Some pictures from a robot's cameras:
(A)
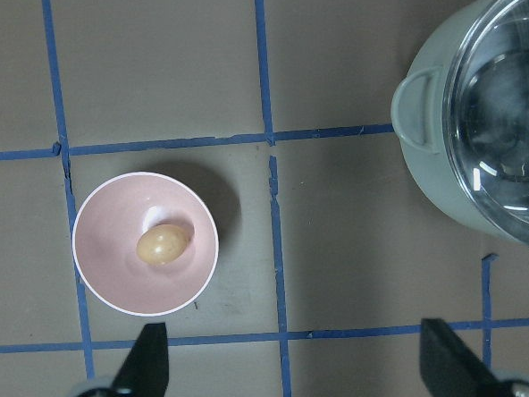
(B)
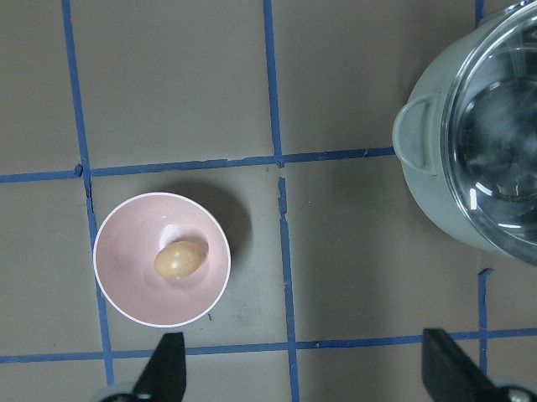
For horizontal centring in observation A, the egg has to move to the right.
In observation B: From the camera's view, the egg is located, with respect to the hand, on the left.
